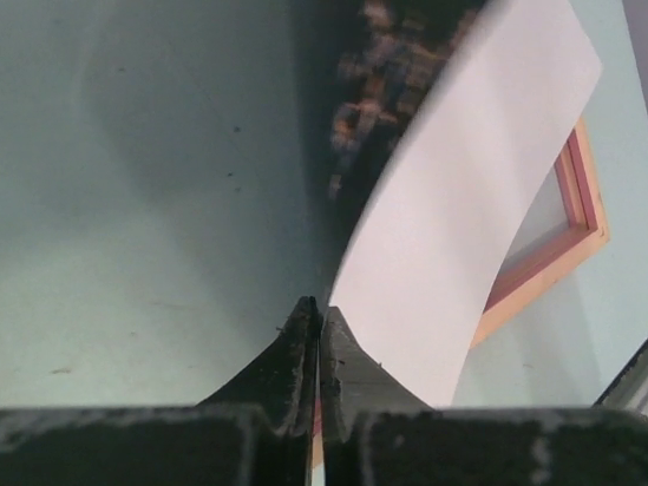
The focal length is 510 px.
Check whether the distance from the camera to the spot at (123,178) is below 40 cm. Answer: yes
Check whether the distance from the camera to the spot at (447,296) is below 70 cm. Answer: yes
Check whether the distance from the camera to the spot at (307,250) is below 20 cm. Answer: no
